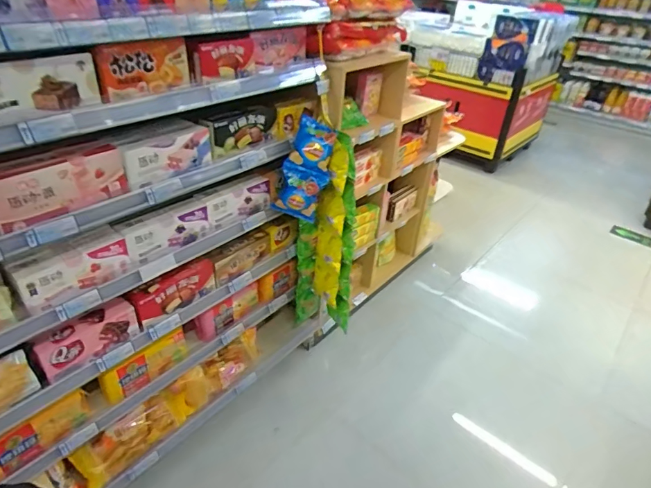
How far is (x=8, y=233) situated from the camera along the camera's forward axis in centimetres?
85.2

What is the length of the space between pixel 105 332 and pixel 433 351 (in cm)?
160.4

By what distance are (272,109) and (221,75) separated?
0.825 ft

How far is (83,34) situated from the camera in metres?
0.818

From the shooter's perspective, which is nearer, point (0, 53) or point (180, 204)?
point (0, 53)

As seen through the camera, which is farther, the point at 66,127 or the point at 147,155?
the point at 147,155

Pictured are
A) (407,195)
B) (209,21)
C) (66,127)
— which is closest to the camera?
(66,127)

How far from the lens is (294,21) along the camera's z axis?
1.241m

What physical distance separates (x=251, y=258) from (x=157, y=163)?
1.614 ft

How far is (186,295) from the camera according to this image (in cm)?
129.3

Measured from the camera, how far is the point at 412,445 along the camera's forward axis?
1645 millimetres

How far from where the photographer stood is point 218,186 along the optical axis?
50.15 inches

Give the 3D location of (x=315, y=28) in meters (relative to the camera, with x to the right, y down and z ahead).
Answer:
(-0.029, -0.645, 1.307)

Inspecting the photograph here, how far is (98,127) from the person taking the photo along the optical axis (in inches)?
35.51

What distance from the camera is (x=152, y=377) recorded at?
131.7cm

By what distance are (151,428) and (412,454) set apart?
0.918m

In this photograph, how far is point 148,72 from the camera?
970 mm

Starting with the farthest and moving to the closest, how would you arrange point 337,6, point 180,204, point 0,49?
point 337,6 > point 180,204 > point 0,49

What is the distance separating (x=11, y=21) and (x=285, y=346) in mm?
1357

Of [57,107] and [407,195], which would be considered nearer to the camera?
[57,107]

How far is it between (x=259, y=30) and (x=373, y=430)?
1.410 m

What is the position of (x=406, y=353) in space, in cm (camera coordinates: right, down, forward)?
(40.3, 54.2, 216.5)

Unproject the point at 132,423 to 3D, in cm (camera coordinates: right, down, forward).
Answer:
(-58.0, 54.0, 131.2)
